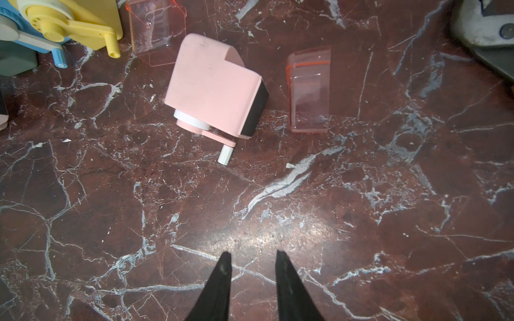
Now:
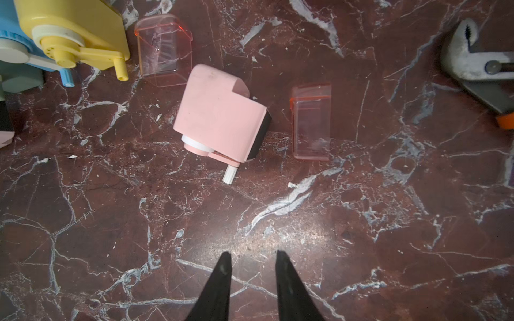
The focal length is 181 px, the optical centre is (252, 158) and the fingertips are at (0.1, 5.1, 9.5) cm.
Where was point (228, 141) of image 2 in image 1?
[221, 114]
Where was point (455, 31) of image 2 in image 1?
out of view
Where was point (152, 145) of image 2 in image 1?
[146, 127]
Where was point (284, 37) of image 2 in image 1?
[281, 9]
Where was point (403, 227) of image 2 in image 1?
[408, 209]
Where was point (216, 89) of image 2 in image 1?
[208, 58]
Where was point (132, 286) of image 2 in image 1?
[126, 272]
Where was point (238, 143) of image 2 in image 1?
[232, 115]
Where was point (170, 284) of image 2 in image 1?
[165, 270]
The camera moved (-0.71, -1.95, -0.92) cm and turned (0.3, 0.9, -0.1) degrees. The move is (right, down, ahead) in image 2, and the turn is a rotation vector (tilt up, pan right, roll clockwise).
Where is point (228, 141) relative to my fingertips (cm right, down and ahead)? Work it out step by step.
In image 1: (221, 114)
Lens distortion: small
Corrected for the turn = (221, 114) rotated by (-0.3, -0.9, 0.1) degrees = (218, 115)
Parallax in y = 115 − 141 = -26 px
Pixels from centre = 115 − 158 = -43 px
Depth = (focal length × move down − pixels from centre × move ahead) ÷ parallax = (181 × (-1.95) − (-43) × (-0.92)) ÷ (-26) = (-352.95 − 39.56) ÷ (-26) = -392.51 ÷ (-26) = 15.1 cm
Right of the camera = (x − centre x) × depth ÷ focal length = (228 − 252) × 15.1 ÷ 181 = -2.0 cm
Down from the camera = (y − centre y) × depth ÷ focal length = (141 − 158) × 15.1 ÷ 181 = -1.4 cm
Offset = (right, down, depth) − fingertips = (-2.0, -1.4, 15.1) − (0.1, 5.1, 9.5) = (-2.1, -6.5, 5.6) cm
Is that point where the fingertips would close? no
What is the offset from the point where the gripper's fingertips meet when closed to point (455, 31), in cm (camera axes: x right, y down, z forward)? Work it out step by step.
In image 1: out of view, so can't triangulate
Depth ≈ 15.9 cm
Right of the camera ≈ 18.0 cm
Down from the camera ≈ -10.4 cm
Offset = (right, down, depth) − fingertips = (18.0, -10.4, 15.9) − (0.1, 5.1, 9.5) = (17.9, -15.5, 6.4) cm
Is that point where the fingertips would close? no
